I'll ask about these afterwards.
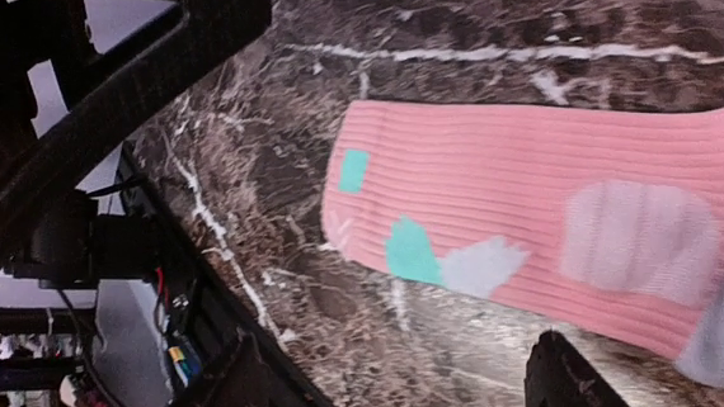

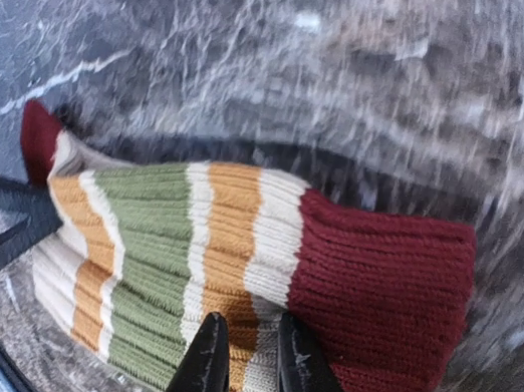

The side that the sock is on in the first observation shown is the right.
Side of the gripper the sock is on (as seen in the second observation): left
